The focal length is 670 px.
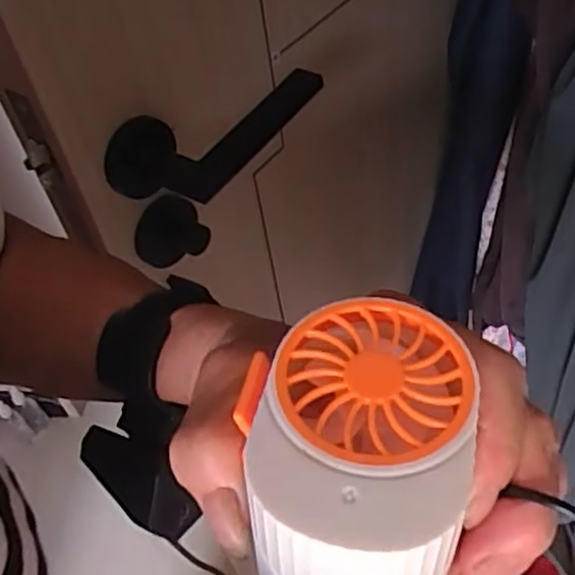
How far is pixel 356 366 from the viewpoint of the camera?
0.549 feet

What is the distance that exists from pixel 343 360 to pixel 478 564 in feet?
0.199

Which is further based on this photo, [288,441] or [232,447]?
[232,447]

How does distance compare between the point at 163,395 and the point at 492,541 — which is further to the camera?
the point at 163,395

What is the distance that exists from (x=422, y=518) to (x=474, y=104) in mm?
612

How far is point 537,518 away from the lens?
6.61 inches

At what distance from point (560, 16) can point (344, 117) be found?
10.19 inches

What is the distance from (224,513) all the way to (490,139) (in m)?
0.565

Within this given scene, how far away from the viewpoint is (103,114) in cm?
39.5

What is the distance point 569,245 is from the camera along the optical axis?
0.470 m

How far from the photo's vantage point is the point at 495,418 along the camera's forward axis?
17.0 centimetres

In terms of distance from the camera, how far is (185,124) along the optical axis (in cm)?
44.3

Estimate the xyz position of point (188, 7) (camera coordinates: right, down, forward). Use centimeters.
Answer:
(-6.2, -17.5, 41.6)

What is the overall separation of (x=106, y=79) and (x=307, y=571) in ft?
1.035

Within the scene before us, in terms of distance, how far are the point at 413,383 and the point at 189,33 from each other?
1.087 feet

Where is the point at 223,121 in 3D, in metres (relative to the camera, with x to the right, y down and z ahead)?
(-0.044, -0.116, 0.465)

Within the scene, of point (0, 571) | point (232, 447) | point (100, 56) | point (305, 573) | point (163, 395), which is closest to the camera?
point (305, 573)

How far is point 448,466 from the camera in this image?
14.9 centimetres

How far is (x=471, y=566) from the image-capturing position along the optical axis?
0.171 metres

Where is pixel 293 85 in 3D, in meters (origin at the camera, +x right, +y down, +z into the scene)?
(0.004, -0.136, 0.448)

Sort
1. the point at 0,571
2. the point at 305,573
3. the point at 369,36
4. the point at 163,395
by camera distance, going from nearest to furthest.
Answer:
the point at 305,573 → the point at 0,571 → the point at 163,395 → the point at 369,36

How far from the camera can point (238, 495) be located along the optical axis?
0.578 ft

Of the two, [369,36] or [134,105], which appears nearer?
[134,105]
